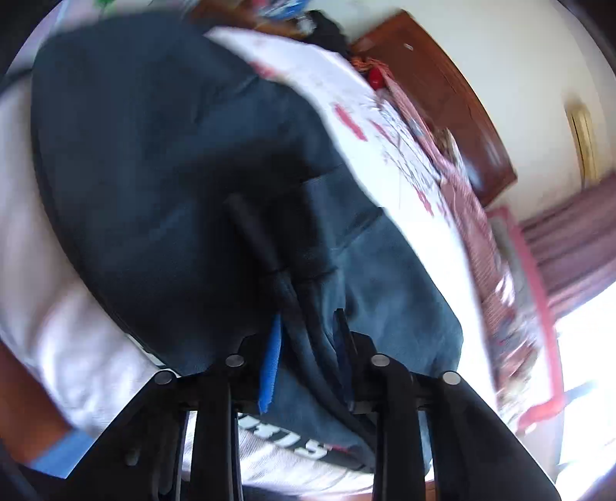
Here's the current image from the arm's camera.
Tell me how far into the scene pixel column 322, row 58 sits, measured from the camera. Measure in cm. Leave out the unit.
62.6
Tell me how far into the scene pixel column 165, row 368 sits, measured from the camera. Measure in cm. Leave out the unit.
9.6
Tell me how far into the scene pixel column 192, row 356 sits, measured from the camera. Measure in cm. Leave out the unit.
10.5
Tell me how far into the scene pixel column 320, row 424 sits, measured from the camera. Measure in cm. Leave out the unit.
12.7
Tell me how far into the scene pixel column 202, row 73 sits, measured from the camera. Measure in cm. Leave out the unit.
14.8
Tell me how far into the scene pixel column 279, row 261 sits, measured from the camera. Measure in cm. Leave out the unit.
14.1
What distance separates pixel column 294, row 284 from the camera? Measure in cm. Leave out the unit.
13.9
